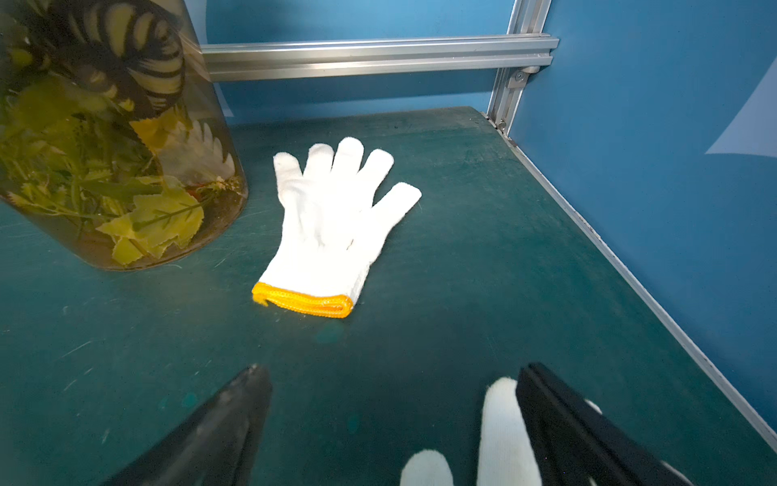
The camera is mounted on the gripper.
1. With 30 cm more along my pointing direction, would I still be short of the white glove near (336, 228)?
no
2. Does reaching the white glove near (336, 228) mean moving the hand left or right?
The white glove near (336, 228)? left.
